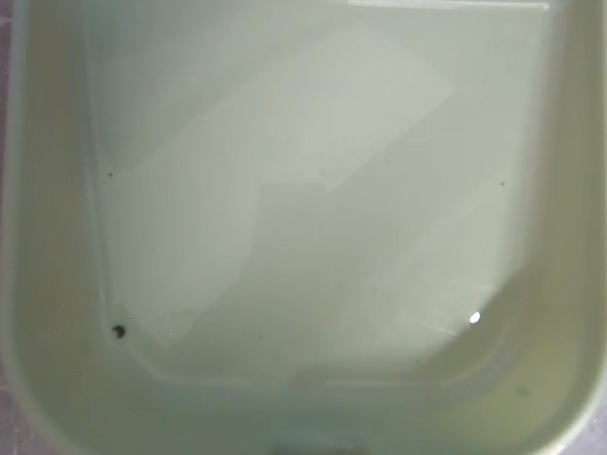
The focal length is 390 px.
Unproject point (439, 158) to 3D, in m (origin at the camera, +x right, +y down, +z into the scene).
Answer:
(0.039, -0.018, 0.111)

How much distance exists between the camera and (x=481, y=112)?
0.117 m

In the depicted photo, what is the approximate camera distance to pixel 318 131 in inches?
4.18

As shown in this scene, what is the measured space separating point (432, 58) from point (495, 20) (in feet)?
0.086

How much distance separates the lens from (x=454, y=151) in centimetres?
11.4

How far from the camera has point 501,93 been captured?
0.120 m

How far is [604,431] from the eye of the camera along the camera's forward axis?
131mm

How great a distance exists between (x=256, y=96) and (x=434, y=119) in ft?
0.167

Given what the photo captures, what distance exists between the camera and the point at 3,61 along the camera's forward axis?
0.520 feet

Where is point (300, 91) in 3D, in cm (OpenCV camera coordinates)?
(-0.1, -3.4, 10.8)

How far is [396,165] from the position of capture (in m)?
0.107

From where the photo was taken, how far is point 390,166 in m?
0.106

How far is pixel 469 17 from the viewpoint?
0.119m

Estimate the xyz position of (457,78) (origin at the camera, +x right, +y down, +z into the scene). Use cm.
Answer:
(4.6, -4.1, 11.6)
